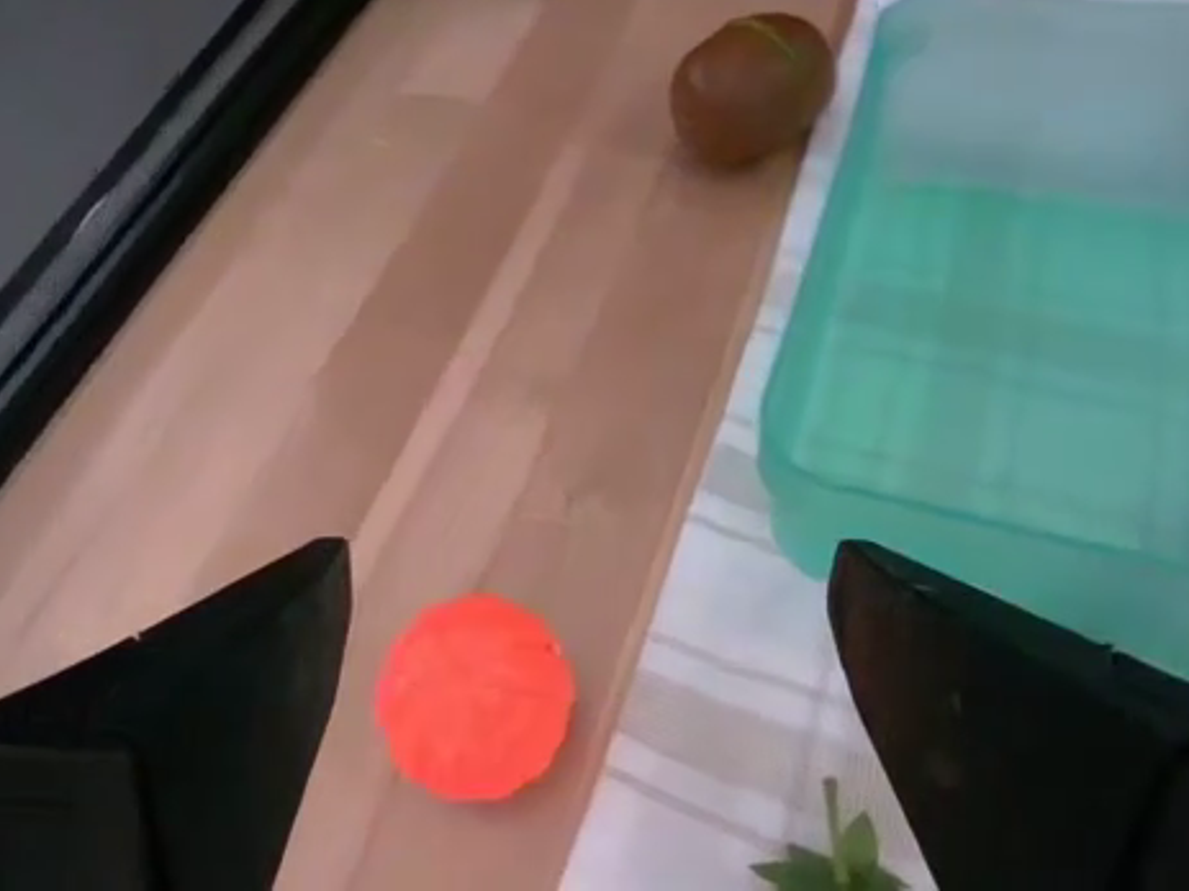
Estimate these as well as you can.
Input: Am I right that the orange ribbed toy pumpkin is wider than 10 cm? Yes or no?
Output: No.
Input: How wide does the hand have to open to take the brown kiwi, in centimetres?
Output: 6.3 cm.
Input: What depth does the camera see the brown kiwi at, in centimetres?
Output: 30.2 cm.
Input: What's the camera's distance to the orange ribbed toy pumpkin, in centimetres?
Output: 21.0 cm.
